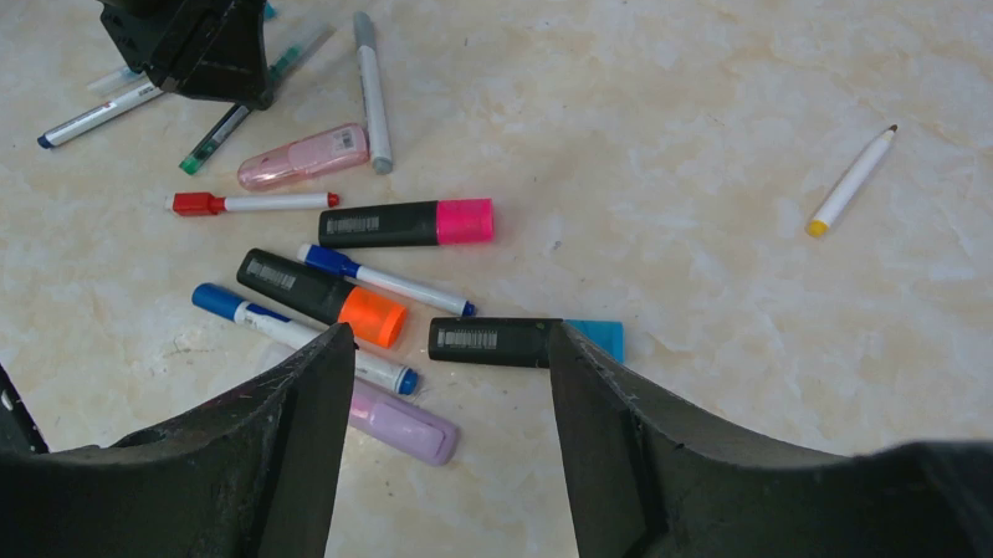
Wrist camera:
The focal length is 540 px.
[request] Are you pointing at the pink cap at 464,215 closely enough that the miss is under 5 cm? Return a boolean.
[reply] false
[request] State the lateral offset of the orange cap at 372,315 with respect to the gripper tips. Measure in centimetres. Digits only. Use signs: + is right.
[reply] -4.8
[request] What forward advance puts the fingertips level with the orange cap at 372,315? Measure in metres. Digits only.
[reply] 0.091
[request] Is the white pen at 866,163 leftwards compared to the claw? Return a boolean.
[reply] false
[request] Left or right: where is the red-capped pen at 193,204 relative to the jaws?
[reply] left
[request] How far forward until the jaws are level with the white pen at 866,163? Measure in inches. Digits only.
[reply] 6.4
